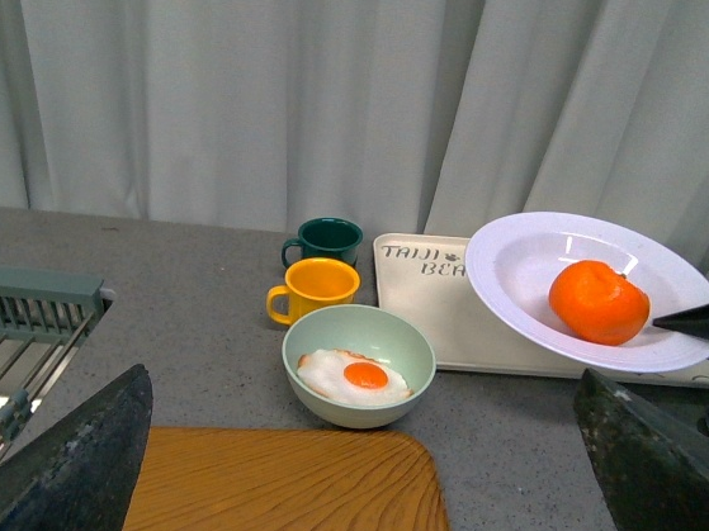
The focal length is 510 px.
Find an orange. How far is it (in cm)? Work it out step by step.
Location: (594, 299)
Endpoints: (561, 274), (636, 334)
Size in pixels = sqrt((636 - 561)^2 + (334 - 274)^2) = 96 px
Physical size: about 8.1 cm
Distance = focal length * physical size / size in pixels = 510 * 8.1 / 96 = 43.0 cm
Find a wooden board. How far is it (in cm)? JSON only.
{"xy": [258, 508], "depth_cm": 35.7}
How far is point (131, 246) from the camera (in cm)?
69.0
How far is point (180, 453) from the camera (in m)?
0.39
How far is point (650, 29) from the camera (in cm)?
54.9
